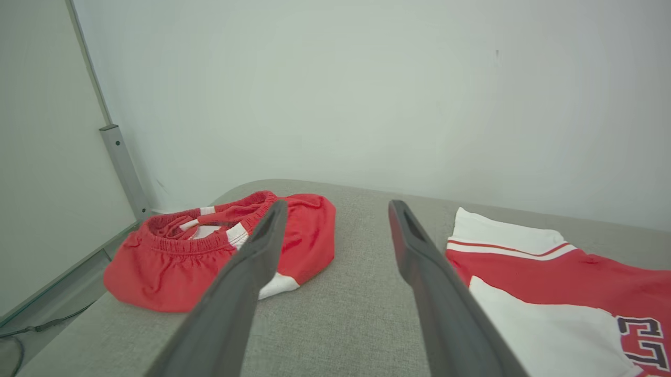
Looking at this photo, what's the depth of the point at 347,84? Around 52.6 cm
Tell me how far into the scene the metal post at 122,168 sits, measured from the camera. Around 70.0 cm
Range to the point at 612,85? Around 42.4 cm
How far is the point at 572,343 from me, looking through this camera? Around 18.5 cm
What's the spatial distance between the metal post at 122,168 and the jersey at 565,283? Around 94.7 cm
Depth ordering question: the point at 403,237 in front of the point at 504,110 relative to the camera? Yes
